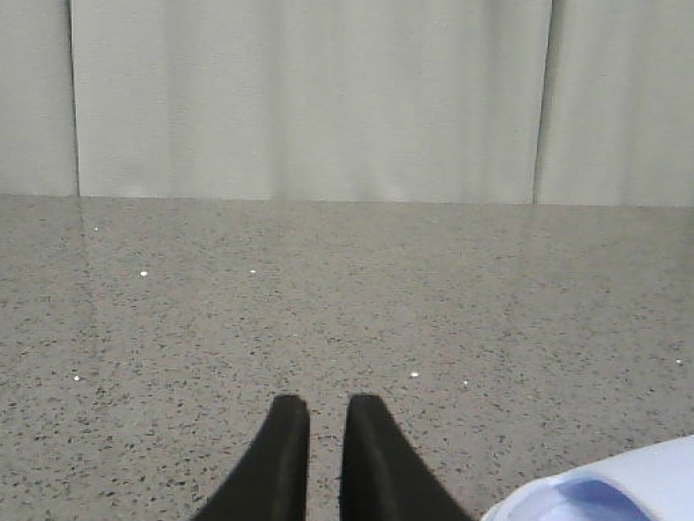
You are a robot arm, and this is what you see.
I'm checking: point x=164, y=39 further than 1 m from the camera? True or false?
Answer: false
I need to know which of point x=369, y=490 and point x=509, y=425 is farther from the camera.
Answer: point x=509, y=425
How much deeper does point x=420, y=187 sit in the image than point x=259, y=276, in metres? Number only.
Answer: 0.189
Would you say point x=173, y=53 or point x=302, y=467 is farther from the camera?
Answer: point x=173, y=53
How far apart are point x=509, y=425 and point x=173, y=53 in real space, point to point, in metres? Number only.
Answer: 0.428
